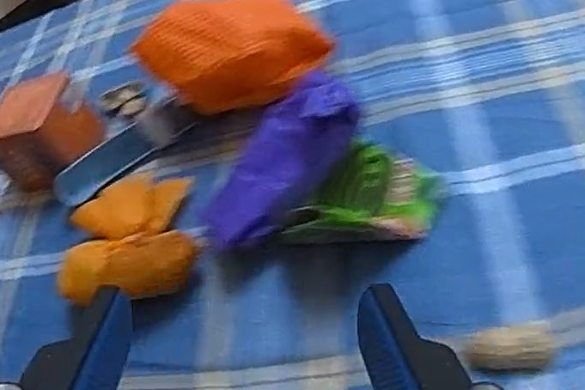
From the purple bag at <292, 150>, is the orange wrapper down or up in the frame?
Down.

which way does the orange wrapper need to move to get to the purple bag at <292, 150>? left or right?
Right.

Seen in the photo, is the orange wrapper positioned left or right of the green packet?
Left.

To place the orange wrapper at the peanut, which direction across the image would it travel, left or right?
Right.

